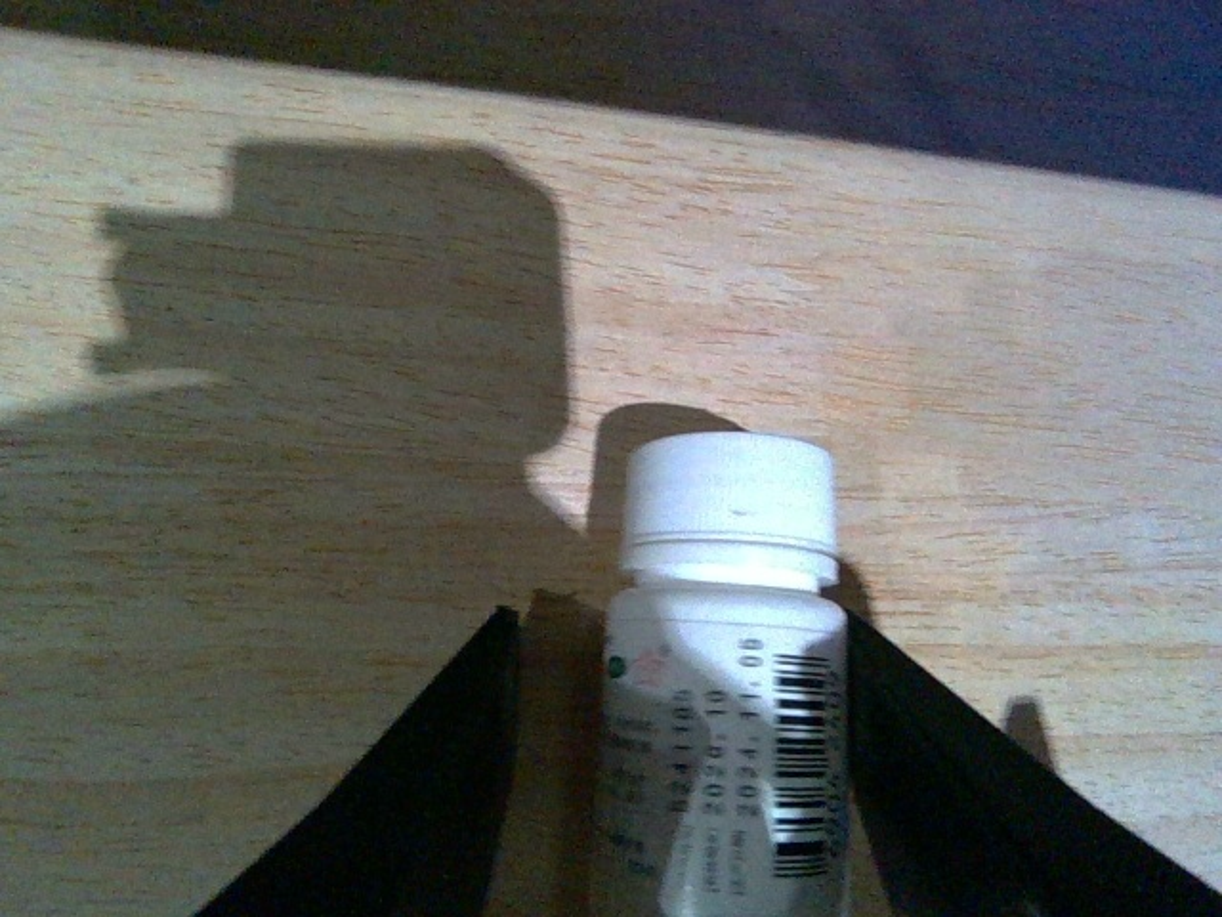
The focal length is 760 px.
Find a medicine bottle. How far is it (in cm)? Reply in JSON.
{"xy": [726, 726], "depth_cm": 8.4}
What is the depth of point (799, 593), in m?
0.09
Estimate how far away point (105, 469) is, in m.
0.10
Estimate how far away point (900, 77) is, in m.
0.15
